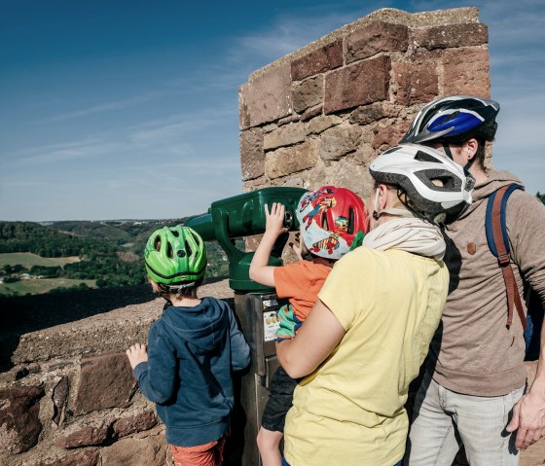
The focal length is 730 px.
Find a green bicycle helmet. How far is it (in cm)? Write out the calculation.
Pixel: (175, 258)
Edges: (169, 227), (180, 290)
Apparent span = sqrt((180 - 169)^2 + (290 - 227)^2) = 64 px
True span: about 18.8 cm
Depth = focal length * true span / apparent span = 730 * 18.8 / 64 = 214.4 cm
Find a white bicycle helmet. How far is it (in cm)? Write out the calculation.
Pixel: (425, 181)
Edges: (379, 156), (468, 205)
Apparent span = sqrt((468 - 379)^2 + (205 - 156)^2) = 102 px
True span: about 26.8 cm
Depth = focal length * true span / apparent span = 730 * 26.8 / 102 = 191.8 cm
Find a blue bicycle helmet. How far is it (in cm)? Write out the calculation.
Pixel: (454, 121)
Edges: (403, 136), (497, 113)
Apparent span = sqrt((497 - 403)^2 + (136 - 113)^2) = 97 px
True span: about 29.0 cm
Depth = focal length * true span / apparent span = 730 * 29.0 / 97 = 218.2 cm
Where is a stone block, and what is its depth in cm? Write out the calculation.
Pixel: (451, 36)
Edges: (412, 38), (488, 34)
Apparent span = sqrt((488 - 412)^2 + (38 - 34)^2) = 76 px
True span: about 28.2 cm
Depth = focal length * true span / apparent span = 730 * 28.2 / 76 = 270.9 cm
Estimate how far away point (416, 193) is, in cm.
186.6
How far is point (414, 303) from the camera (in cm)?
179.8
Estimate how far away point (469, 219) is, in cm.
217.1
